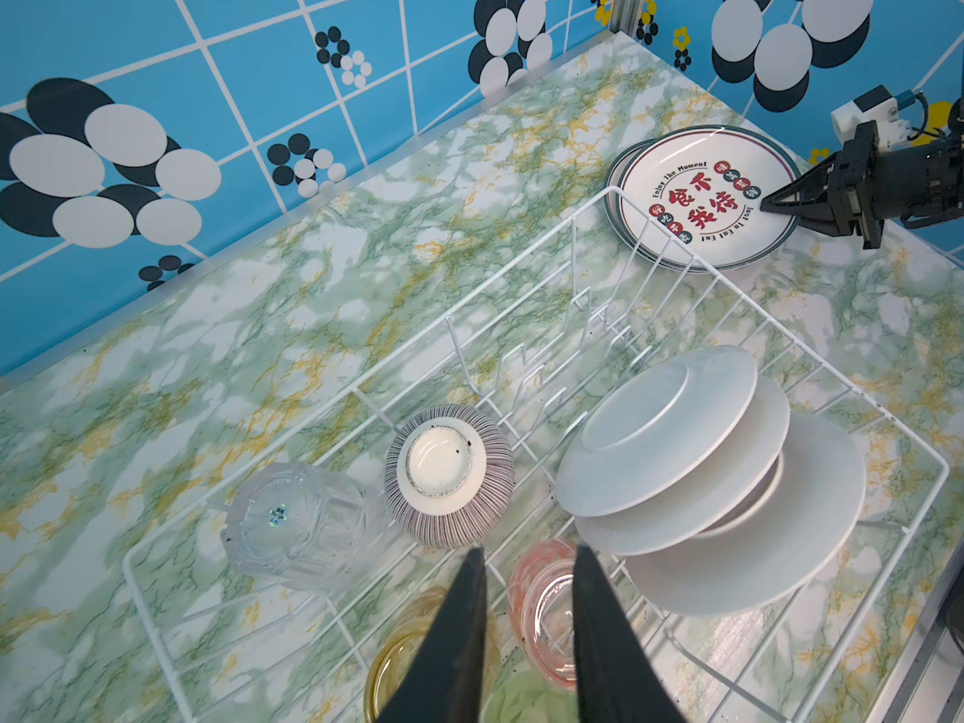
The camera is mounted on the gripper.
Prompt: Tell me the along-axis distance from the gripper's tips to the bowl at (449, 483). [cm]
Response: about 16.1 cm

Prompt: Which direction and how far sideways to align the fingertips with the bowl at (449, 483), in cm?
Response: left: 5.5 cm

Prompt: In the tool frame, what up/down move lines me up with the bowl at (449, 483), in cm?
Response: down: 13.8 cm

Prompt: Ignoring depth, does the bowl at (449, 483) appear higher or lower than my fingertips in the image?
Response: higher

